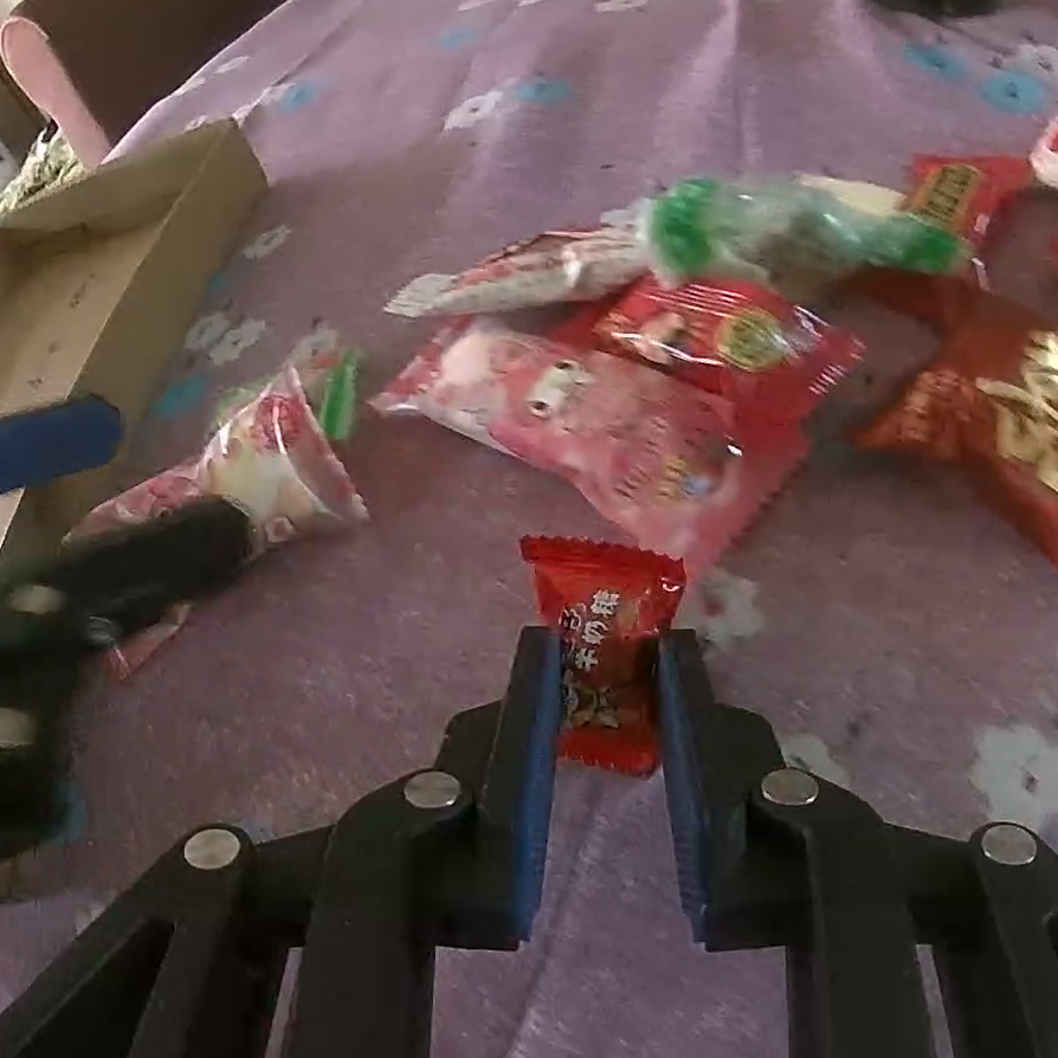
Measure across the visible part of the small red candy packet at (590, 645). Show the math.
True span ~ 3.7 cm
Endpoints: (573, 760), (606, 542)
Apparent span = sqrt((606 - 573)**2 + (760 - 542)**2) = 220 px
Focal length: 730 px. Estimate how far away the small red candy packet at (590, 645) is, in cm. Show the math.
Distance = focal length * true span / apparent span = 730 * 3.7 / 220 = 12.3 cm
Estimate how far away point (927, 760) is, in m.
0.106
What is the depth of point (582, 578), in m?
0.118
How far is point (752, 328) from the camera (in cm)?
13.3
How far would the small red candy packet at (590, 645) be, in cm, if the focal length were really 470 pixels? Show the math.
Distance = focal length * true span / apparent span = 470 * 3.7 / 220 = 7.9 cm
